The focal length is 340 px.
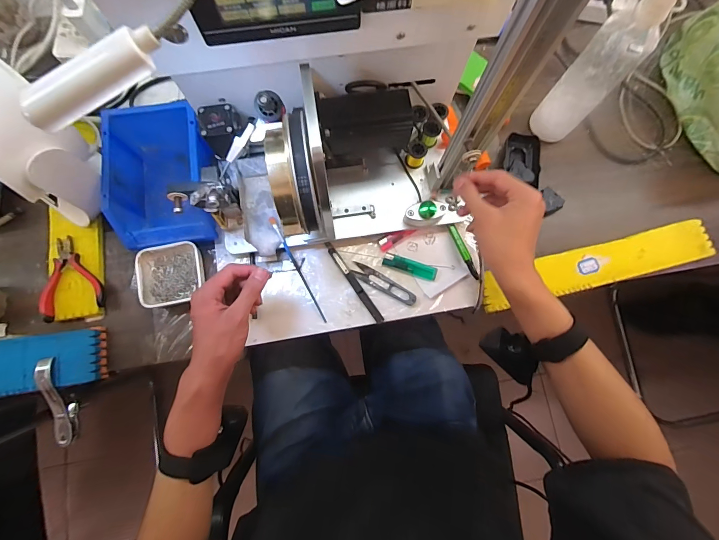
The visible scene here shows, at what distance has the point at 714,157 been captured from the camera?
523 mm

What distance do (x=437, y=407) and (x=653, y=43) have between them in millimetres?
533

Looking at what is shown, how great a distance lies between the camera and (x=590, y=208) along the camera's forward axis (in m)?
0.527

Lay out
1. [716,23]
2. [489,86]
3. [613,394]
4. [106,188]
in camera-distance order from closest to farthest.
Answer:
[489,86] → [613,394] → [106,188] → [716,23]

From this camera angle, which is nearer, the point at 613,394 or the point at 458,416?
the point at 613,394

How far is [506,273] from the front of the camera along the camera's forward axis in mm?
357

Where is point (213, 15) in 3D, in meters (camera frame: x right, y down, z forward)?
(-0.120, -0.209, 0.279)

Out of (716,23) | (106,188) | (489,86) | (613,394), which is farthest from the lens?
(716,23)

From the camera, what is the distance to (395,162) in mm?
510

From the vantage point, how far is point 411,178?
50.6 centimetres

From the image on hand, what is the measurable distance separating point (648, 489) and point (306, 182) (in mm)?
406

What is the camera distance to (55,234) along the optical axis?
499 mm

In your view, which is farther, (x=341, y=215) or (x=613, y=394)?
(x=341, y=215)

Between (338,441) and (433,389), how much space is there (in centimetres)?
17.0

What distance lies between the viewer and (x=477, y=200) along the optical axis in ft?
1.217

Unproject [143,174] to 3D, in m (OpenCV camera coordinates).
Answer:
(-0.331, -0.147, 0.523)

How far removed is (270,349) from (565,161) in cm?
56.7

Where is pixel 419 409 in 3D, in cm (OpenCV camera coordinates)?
(9.5, 22.1, 54.0)

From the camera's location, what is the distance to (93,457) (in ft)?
3.760

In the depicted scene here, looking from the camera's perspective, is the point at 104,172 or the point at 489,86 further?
the point at 104,172

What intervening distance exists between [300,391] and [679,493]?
45.8cm

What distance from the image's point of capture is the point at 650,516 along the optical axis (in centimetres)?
27.6

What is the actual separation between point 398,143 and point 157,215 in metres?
0.384
